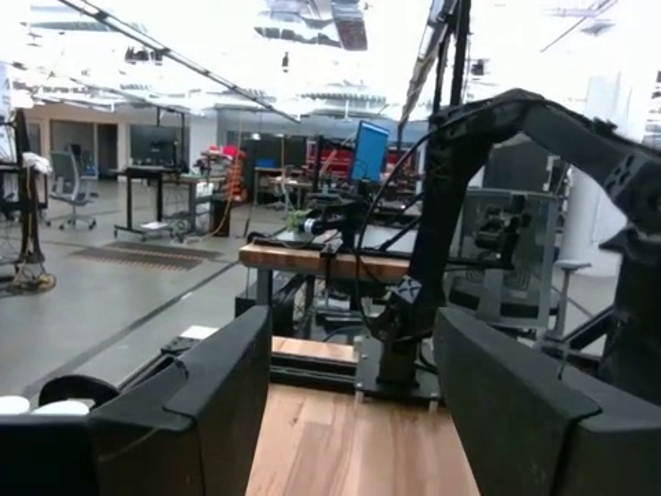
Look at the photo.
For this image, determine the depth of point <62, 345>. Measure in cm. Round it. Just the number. 262
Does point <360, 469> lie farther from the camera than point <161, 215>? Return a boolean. false
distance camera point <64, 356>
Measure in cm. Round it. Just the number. 248
